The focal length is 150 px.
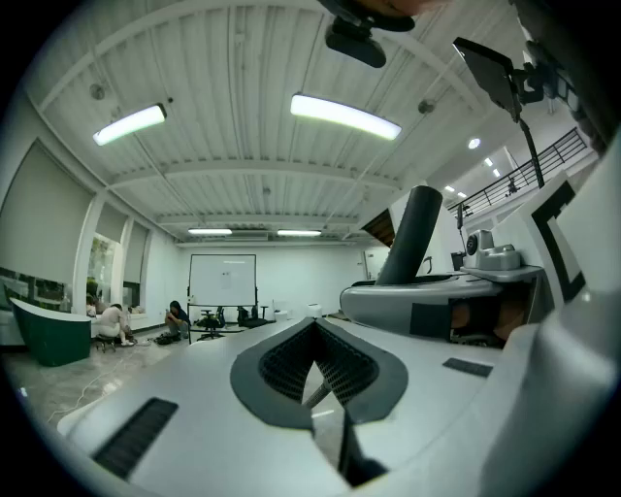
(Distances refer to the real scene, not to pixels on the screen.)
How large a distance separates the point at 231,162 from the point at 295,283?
3643 mm

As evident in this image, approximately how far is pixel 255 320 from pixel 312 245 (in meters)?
2.85

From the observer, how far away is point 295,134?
1.55 m

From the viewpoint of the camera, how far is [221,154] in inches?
64.83

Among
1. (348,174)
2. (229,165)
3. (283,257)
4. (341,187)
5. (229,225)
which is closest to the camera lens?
(229,165)

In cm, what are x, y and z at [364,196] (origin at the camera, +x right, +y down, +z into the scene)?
(110.3, -106.8, 299.4)

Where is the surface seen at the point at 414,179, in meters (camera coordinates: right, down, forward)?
(1.722, -1.135, 2.076)

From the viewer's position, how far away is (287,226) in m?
4.18

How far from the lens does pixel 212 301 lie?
2061 mm

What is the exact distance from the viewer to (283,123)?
54.61 inches

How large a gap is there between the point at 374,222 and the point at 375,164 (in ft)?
6.64

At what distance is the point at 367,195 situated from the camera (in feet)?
9.81

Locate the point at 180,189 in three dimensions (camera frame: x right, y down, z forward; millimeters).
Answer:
(-2441, -1035, 2060)

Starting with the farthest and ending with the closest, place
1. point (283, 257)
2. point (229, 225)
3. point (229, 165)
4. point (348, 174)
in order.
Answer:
point (283, 257) > point (229, 225) > point (348, 174) > point (229, 165)

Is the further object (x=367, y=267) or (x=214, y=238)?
(x=367, y=267)

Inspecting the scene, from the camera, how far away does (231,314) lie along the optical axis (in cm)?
368.5

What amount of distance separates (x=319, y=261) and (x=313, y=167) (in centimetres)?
325.0

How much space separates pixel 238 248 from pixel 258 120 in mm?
3754

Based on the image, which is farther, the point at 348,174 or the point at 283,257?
the point at 283,257

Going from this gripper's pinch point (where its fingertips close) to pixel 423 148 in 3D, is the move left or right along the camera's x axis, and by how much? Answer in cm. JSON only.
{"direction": "right", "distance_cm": 167.6}

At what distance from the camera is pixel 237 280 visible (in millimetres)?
2281

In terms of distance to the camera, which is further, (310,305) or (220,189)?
(310,305)

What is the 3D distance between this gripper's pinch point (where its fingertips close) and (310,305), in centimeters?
456.3

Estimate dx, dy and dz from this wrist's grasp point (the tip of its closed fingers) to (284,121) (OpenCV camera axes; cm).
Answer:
(-33.4, -146.7, 125.1)

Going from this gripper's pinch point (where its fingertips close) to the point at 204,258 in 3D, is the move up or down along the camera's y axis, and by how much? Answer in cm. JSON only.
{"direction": "down", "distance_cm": 17.1}

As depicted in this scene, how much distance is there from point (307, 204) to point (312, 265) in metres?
2.20

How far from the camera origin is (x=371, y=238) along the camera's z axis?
497.1cm
